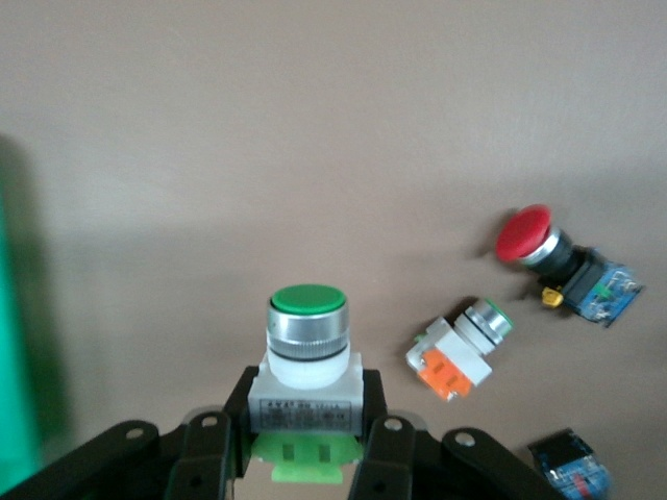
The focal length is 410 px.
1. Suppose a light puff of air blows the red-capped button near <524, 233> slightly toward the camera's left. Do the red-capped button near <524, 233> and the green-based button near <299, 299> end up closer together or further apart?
closer together
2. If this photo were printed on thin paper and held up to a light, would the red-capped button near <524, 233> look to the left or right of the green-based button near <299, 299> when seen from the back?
left
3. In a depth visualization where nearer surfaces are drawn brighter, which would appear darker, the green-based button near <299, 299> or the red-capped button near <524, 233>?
the red-capped button
